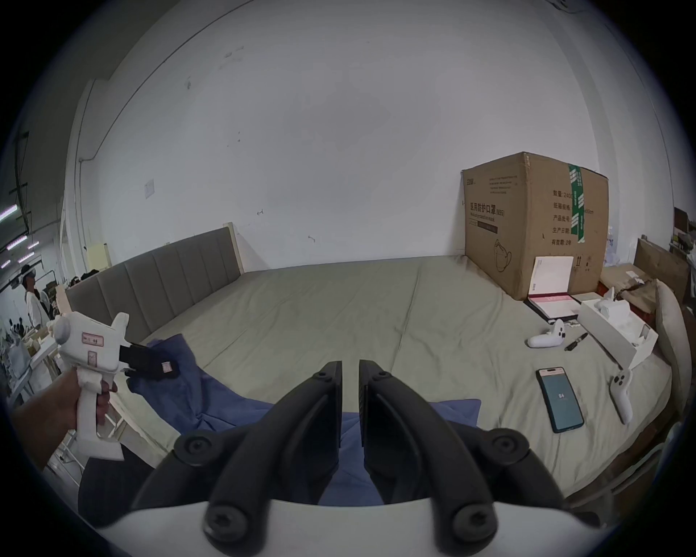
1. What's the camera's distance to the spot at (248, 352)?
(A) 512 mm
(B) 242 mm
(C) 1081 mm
(A)
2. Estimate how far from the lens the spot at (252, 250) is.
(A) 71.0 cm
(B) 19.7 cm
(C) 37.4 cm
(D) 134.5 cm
(D)
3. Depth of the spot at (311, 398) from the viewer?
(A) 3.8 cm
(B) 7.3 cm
(B)
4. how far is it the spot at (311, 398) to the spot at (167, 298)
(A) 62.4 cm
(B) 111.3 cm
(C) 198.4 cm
(B)
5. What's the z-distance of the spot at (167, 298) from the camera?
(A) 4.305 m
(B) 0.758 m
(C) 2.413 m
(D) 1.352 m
(B)
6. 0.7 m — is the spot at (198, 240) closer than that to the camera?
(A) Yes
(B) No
(B)
